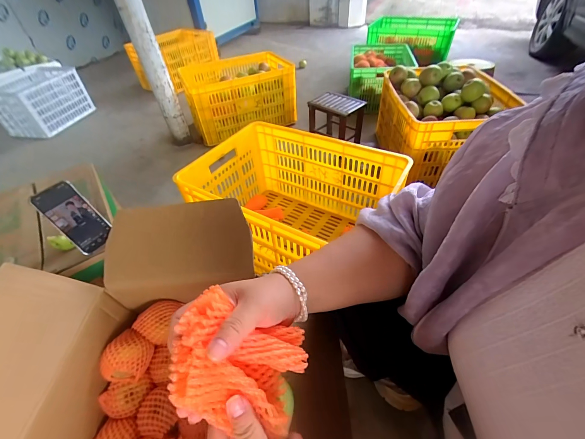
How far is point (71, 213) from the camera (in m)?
0.558
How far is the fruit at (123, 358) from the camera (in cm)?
50.3
